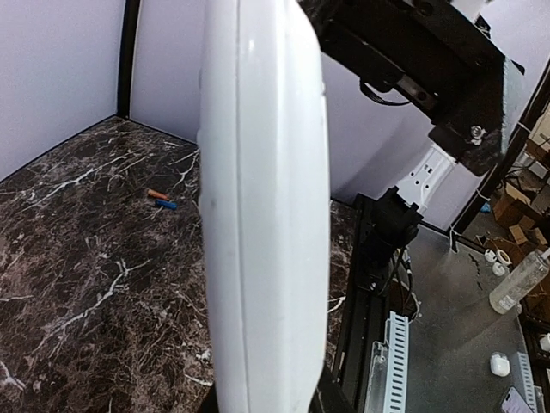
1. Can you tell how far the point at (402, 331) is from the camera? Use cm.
43.3cm
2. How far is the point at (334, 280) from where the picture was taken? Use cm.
49.1cm
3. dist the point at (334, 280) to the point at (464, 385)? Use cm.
31.2cm
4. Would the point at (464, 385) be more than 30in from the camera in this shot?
No
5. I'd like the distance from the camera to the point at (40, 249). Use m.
0.370m
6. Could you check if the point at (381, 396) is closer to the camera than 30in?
Yes
